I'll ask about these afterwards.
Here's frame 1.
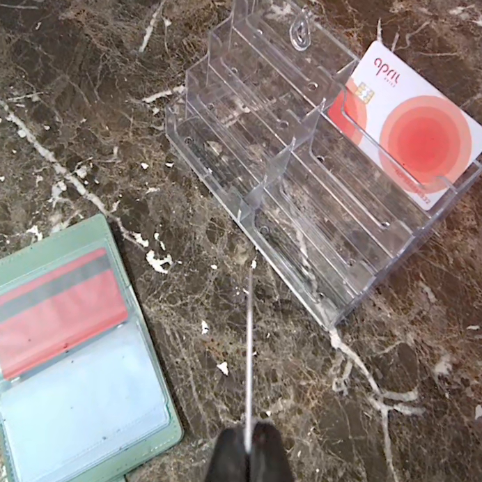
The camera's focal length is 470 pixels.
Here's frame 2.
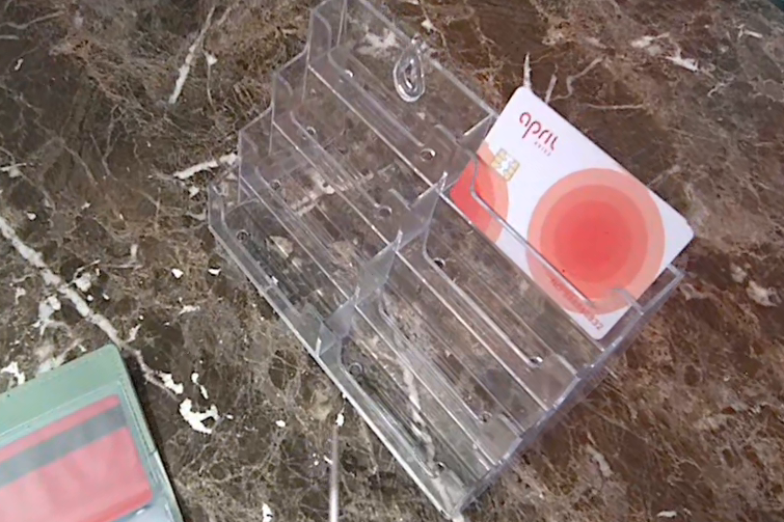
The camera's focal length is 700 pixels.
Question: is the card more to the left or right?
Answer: right

